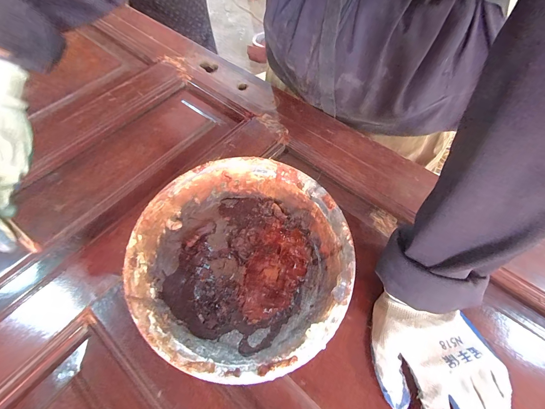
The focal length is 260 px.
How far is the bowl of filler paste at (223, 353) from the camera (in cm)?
28.3
